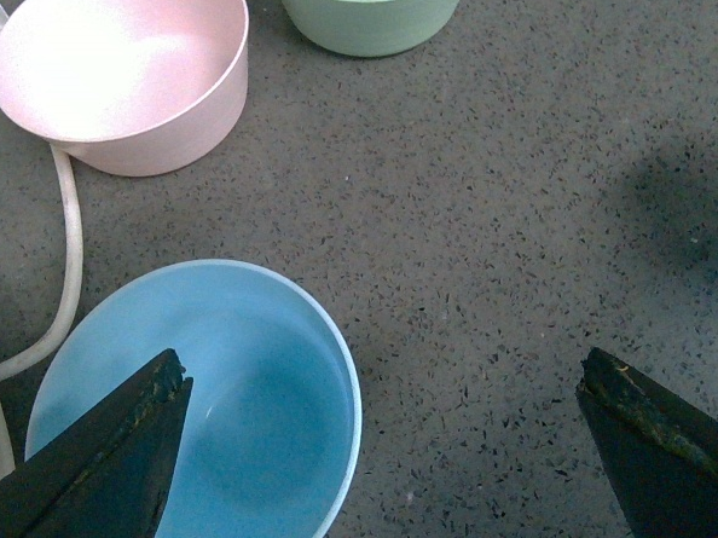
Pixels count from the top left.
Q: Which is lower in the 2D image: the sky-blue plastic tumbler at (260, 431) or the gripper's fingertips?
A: The sky-blue plastic tumbler at (260, 431).
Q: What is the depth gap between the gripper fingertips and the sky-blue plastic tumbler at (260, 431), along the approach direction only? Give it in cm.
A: 5.0
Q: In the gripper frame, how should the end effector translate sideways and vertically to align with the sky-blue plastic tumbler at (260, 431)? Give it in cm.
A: 3.6 to the left; 8.3 down
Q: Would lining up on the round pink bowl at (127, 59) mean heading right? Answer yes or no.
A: No.
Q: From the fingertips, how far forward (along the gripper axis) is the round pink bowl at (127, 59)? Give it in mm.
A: 210
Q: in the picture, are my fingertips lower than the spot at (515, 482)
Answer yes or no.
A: No.
